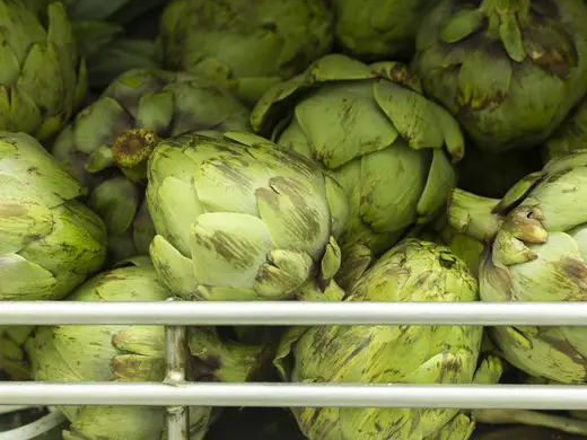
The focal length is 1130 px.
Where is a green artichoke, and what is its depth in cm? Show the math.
Position in the image: (367, 144)
Opposite edges: (304, 72), (432, 219)
Size in the image = √((432 − 304)² + (219 − 72)²) = 195 px
Actual size ≈ 10.2 cm
Distance = focal length × actual size ÷ size in the image = 1130 × 10.2 ÷ 195 = 59.1 cm
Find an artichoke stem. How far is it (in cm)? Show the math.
Position in the image: (134, 151)
Opposite edges: (128, 178), (142, 129)
Size in the image = √((142 − 128)² + (178 − 129)²) = 51 px
Actual size ≈ 2.6 cm
Distance = focal length × actual size ÷ size in the image = 1130 × 2.6 ÷ 51 = 57.6 cm
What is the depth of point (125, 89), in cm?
61.5
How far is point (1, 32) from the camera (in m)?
0.591
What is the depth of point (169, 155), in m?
0.536
